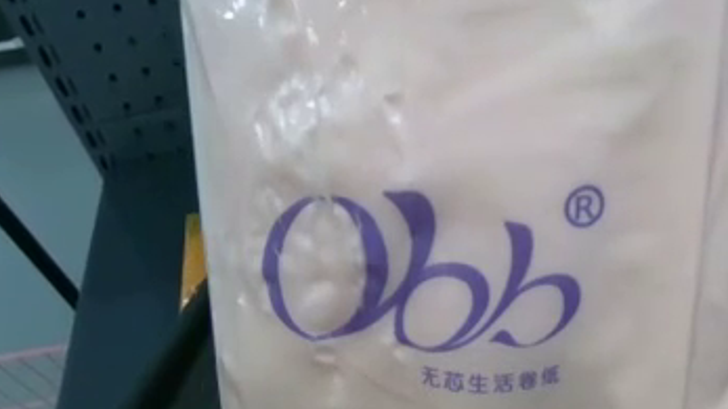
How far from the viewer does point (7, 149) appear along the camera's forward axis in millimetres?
2258

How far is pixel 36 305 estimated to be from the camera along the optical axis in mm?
1820

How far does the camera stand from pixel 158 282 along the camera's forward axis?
494 mm

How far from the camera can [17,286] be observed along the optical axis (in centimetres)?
188.1

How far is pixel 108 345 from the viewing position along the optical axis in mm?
463

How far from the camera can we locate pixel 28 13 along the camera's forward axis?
1.686 feet

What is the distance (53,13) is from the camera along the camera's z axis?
51.5cm

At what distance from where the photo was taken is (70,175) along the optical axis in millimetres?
2156

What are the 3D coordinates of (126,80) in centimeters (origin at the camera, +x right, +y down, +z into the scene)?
(-17.5, -9.2, 55.0)

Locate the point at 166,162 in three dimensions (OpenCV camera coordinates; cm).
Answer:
(-15.7, -3.3, 58.8)

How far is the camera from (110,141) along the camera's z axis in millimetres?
582
